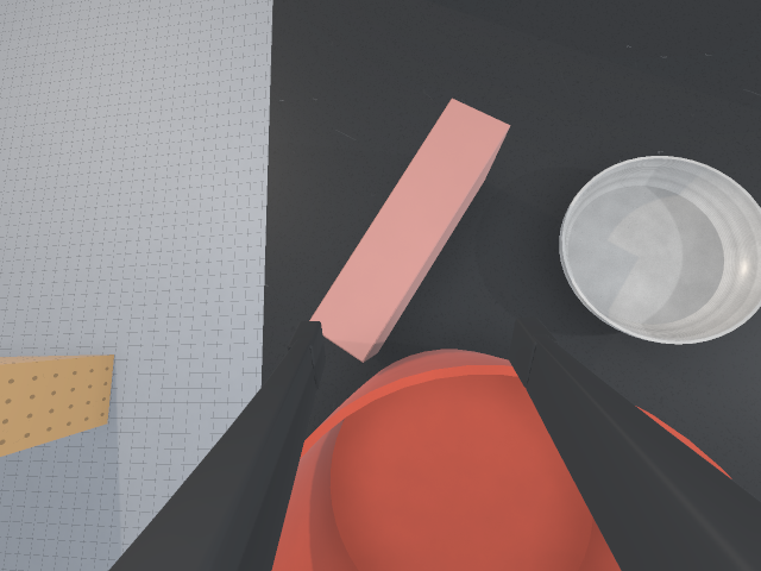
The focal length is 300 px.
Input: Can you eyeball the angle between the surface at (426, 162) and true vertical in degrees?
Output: 90
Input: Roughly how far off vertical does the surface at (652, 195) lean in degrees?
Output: 90
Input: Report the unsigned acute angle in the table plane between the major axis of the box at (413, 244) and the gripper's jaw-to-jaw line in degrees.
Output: 57
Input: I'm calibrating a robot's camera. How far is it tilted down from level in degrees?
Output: 80
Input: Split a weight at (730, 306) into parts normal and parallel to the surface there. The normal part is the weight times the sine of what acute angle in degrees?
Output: 34
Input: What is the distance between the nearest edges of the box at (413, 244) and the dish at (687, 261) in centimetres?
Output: 7.0
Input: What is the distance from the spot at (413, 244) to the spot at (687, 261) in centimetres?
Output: 23.3
